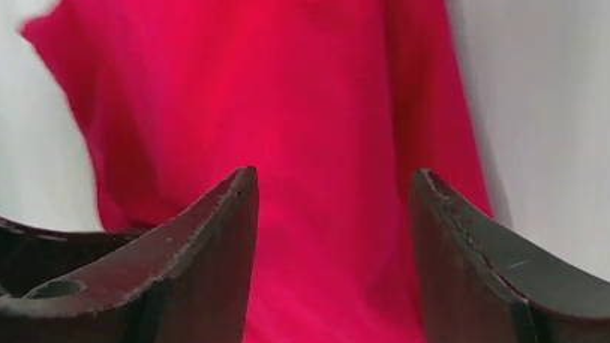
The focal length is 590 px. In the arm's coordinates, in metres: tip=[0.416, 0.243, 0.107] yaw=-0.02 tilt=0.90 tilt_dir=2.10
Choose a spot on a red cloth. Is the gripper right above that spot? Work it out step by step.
Red cloth: at (276, 41)
Going straight down, the gripper lands at: (448, 131)
Offset right in the image ≈ -0.058 m
Offset up in the image ≈ 0.033 m
Image right, in the arm's axes = (cos(yaw), sin(yaw)) = (cos(-0.02), sin(-0.02)) = (1.000, -0.020)
Image up, in the arm's axes = (-sin(yaw), cos(yaw)) = (0.020, 1.000)
Move = offset right * image right + offset up * image up = -0.058 * (1.000, -0.020) + 0.033 * (0.020, 1.000) = (-0.057, 0.034) m
Goal = tip + move = (0.416, 0.243) + (-0.057, 0.034) = (0.359, 0.277) m
Distance to move = sqrt((-0.057)^2 + 0.034^2) = 0.066 m
Lined up (within 0.02 m)? 0.066 >= 0.02, so no
